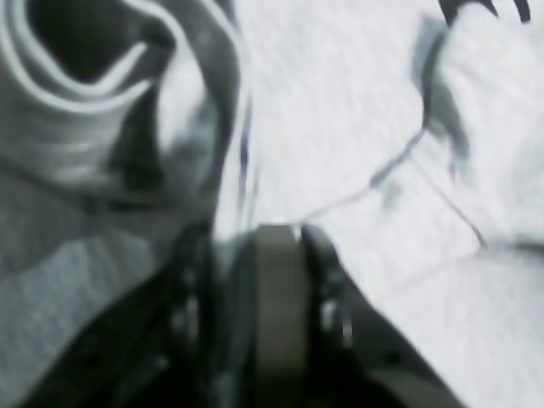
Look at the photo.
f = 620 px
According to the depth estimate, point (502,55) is 23.4 cm from the camera.
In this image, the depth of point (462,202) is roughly 21.4 cm.
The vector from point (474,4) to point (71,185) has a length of 16.4 cm.
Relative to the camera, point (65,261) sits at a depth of 15.2 cm.
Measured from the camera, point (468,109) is 22.2 cm away.
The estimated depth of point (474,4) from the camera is 23.6 cm.
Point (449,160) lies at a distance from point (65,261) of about 13.2 cm.
